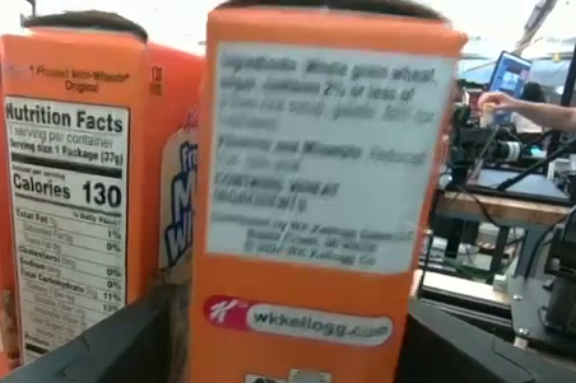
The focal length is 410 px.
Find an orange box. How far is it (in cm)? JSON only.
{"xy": [328, 101], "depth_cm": 6.4}
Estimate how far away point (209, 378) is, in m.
0.083
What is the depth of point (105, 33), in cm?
9.5
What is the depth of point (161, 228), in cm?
11.1
